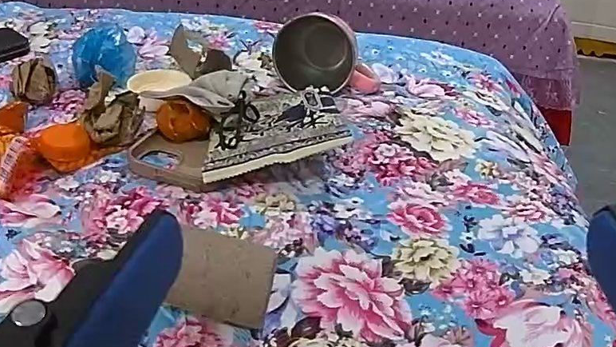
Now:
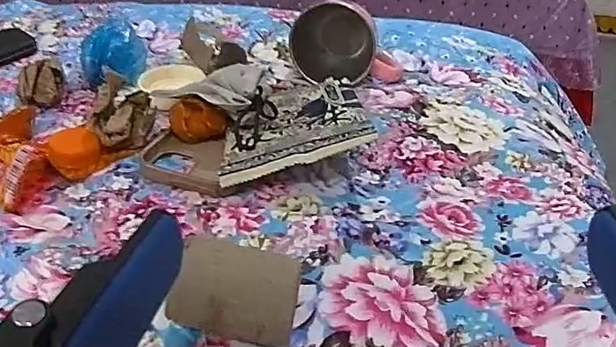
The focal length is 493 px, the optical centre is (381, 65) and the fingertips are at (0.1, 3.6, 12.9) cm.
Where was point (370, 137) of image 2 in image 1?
[346, 140]
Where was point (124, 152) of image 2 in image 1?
[112, 148]
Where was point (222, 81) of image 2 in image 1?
[207, 85]
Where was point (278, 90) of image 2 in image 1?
[260, 96]
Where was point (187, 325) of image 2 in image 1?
[169, 306]
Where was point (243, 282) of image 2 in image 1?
[222, 270]
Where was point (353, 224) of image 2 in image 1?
[327, 220]
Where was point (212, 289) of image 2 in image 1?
[193, 275]
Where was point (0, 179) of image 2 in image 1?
out of view
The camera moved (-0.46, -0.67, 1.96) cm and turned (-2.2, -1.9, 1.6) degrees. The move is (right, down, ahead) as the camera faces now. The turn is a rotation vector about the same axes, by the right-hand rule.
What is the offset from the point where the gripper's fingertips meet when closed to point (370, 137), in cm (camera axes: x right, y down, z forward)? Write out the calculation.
In image 1: (346, 140)
Lens distortion: too large to triangulate
Depth by eye ~ 28.4 cm
Right of the camera = (x - centre x) * depth / focal length = (370 - 381) * 28.4 / 493 = -0.6 cm
Down from the camera = (y - centre y) * depth / focal length = (137 - 65) * 28.4 / 493 = 4.1 cm
From the fingertips = (right, down, depth) - fingertips = (-0.6, 4.1, 28.4) - (0.1, 3.6, 12.9) = (-0.7, 0.5, 15.5) cm
Between the fingers? no
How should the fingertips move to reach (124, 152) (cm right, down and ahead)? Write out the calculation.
In image 1: (112, 148)
Lens distortion: too large to triangulate
Depth by eye ~ 30.6 cm
Right of the camera ~ -17.9 cm
Down from the camera ~ 6.0 cm
From the fingertips = (right, down, depth) - fingertips = (-17.9, 6.0, 30.6) - (0.1, 3.6, 12.9) = (-18.0, 2.4, 17.7) cm
Between the fingers? no
